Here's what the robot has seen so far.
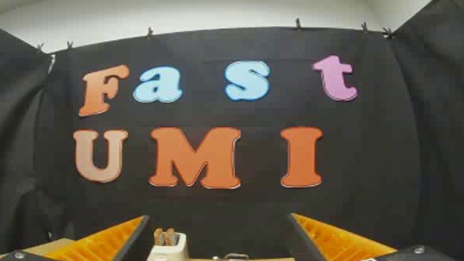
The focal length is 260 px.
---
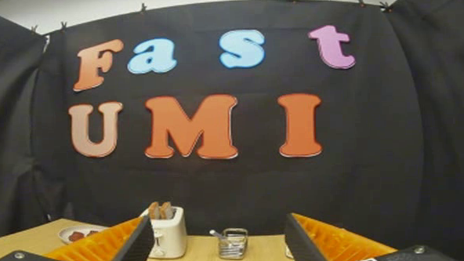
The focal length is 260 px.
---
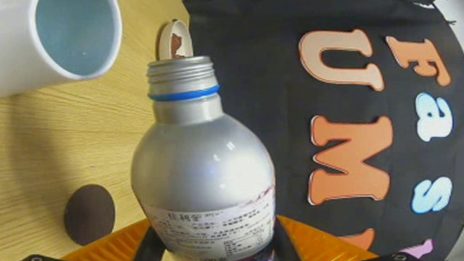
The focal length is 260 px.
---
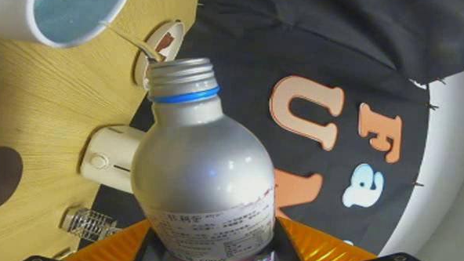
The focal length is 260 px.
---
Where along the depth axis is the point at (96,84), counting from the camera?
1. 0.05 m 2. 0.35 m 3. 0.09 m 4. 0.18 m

2

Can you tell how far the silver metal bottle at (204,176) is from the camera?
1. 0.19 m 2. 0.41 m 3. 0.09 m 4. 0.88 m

3

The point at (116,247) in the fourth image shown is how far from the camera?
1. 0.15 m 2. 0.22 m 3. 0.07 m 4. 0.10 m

4

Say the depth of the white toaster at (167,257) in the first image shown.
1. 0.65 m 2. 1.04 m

1

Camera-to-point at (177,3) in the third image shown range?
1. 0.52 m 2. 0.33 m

1

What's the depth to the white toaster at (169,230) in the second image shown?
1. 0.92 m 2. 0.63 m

2

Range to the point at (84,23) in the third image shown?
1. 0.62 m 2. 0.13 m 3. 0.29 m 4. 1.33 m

2

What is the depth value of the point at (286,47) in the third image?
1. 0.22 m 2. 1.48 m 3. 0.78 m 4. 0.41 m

3

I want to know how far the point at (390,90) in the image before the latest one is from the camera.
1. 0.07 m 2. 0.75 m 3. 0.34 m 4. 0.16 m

2

